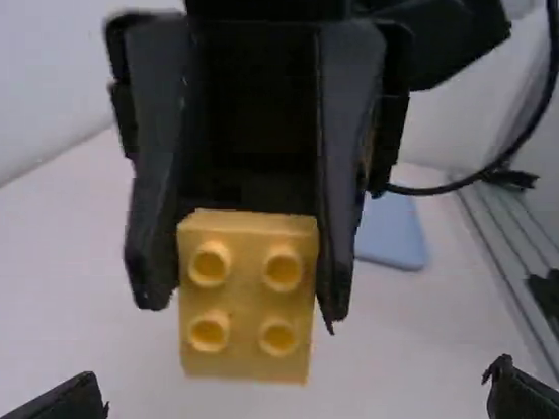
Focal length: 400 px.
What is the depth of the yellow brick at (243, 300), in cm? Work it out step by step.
Real size ~ 3.9 cm
Edges: (239, 378), (249, 211)
Apparent size = sqrt((249 - 239)**2 + (378 - 211)**2) = 167 px
Distance = focal length * real size / apparent size = 400 * 3.9 / 167 = 9.3 cm
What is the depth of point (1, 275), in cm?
38.5
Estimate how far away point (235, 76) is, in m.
0.122
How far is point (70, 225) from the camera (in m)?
0.474
